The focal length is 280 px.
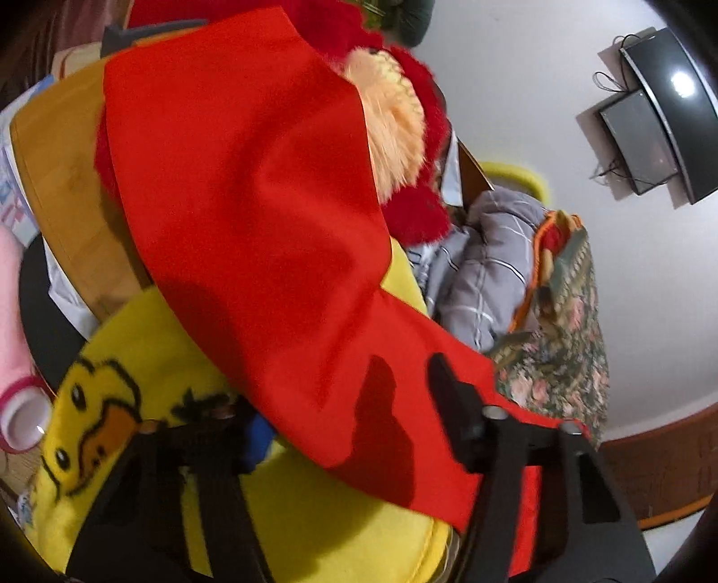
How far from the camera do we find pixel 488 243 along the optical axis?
290mm

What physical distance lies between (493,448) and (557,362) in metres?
0.368

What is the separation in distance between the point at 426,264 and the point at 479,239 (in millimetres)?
89

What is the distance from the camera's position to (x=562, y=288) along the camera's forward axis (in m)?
0.280

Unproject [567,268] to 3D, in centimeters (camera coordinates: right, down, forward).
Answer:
(28.5, -3.0, 29.5)

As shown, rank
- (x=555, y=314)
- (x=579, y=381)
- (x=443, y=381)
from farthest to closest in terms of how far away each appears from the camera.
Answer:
(x=579, y=381) → (x=555, y=314) → (x=443, y=381)

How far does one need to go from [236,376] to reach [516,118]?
4.092 ft

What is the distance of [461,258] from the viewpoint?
0.289m

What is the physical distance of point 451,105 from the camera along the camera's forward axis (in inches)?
37.04

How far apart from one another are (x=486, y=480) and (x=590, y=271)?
430 mm

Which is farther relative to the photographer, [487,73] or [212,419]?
[487,73]

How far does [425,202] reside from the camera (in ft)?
0.660

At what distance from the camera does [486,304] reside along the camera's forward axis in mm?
243

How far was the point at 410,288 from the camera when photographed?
18.2 cm

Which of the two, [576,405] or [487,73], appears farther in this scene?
[487,73]

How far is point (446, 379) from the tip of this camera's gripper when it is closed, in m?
0.053

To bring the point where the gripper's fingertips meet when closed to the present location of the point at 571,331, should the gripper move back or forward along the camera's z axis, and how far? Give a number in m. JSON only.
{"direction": "forward", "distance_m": 0.157}

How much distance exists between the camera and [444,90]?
907mm

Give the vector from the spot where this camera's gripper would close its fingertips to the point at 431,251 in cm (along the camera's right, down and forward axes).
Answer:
(7.9, -7.7, 15.9)

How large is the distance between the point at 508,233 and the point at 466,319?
0.447ft

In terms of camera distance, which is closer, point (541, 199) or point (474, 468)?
point (474, 468)

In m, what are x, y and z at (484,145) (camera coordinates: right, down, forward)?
(0.544, -0.627, 0.974)

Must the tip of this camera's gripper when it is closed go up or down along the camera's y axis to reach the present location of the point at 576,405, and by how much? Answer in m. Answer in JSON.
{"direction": "down", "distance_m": 0.187}

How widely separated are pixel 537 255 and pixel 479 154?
37.64 inches

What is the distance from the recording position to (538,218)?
1.147 ft

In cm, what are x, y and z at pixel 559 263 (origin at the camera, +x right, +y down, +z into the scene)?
(26.9, -3.6, 29.5)

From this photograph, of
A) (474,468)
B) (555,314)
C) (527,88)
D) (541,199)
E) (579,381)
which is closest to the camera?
(474,468)
